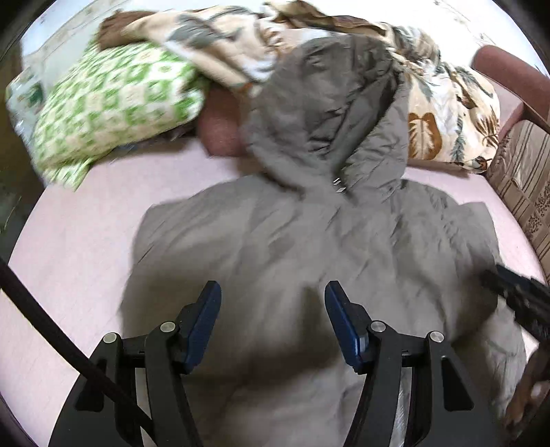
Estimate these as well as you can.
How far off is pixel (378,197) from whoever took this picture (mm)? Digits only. 270
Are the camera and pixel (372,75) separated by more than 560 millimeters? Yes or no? no
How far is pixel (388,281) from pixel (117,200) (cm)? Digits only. 40.6
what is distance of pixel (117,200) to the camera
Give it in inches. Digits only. 11.6
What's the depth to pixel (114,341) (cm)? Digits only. 5.7
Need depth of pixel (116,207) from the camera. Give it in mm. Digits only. 283
